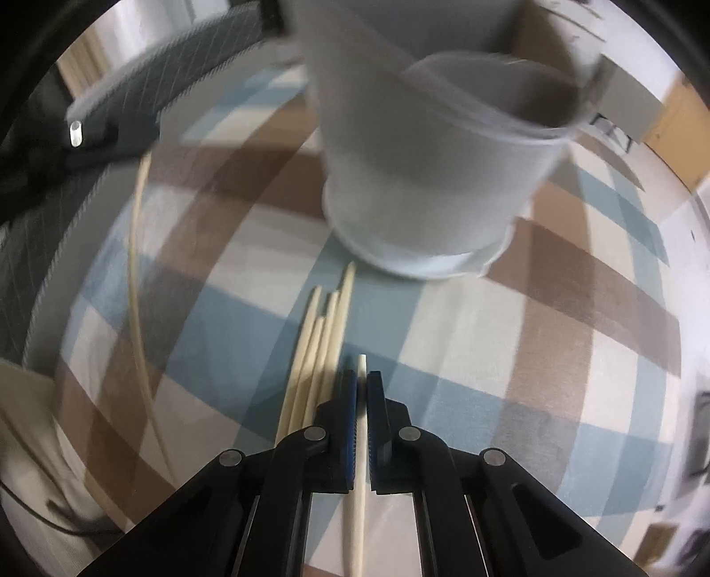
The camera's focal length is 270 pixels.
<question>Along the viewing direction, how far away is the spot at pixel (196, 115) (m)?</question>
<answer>0.230m</answer>
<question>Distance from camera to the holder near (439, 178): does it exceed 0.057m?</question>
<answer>yes</answer>
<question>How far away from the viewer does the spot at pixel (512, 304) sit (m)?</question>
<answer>0.144m</answer>
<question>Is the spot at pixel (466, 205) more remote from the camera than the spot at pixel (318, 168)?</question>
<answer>no</answer>
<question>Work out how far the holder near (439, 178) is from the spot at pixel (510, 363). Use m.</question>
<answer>0.106m</answer>
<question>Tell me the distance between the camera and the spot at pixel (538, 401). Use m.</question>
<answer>0.126m</answer>
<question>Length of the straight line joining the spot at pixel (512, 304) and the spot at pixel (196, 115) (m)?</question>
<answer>0.389m</answer>
